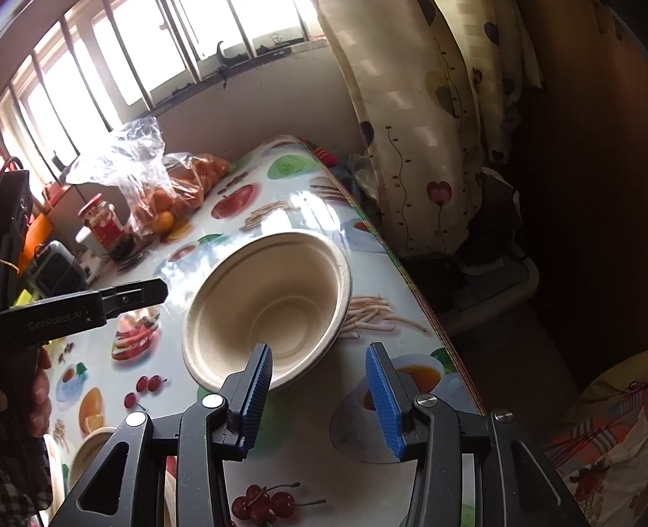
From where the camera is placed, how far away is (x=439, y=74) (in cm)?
27.9

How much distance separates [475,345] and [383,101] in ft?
2.216

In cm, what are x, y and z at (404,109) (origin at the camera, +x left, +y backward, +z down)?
(-12.1, -33.8, -23.1)

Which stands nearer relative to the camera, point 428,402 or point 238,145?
point 428,402

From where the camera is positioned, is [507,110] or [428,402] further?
[507,110]

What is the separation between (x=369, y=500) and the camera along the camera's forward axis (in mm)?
104

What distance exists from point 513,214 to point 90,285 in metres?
0.940

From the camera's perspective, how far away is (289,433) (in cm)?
14.8

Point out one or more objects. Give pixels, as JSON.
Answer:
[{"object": "small grey appliance", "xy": [56, 270]}, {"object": "white plate", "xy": [54, 468]}]

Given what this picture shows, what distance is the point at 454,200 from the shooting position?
37.9 cm

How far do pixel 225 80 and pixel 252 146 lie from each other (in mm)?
189

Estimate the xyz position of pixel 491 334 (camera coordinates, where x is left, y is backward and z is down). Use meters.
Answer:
(-0.517, -0.678, 0.207)

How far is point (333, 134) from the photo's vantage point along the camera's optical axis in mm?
631

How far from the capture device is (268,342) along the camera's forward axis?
7.83 inches

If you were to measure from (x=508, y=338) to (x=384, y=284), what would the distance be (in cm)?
71.5

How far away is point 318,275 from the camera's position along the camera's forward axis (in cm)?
19.5

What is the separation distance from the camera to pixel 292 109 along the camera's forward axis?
56.9 centimetres

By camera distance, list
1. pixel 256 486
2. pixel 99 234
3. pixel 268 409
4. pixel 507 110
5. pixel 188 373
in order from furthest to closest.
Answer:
pixel 507 110 → pixel 99 234 → pixel 188 373 → pixel 268 409 → pixel 256 486
